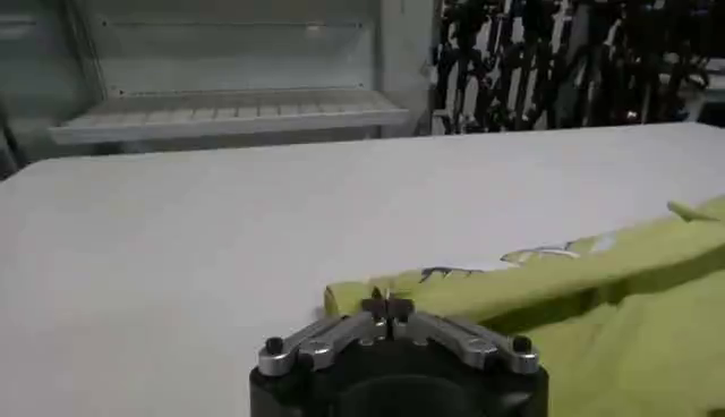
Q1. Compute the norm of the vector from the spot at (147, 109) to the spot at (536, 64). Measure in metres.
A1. roughly 1.291 metres

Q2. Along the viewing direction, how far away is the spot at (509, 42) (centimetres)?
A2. roughly 121.0 centimetres

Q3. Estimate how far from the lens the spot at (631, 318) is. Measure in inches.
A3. roughly 10.0 inches

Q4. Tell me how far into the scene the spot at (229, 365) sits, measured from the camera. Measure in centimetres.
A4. roughly 22.0 centimetres

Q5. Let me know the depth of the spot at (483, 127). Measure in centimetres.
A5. roughly 119.5 centimetres

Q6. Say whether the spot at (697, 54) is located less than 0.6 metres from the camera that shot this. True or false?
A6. false

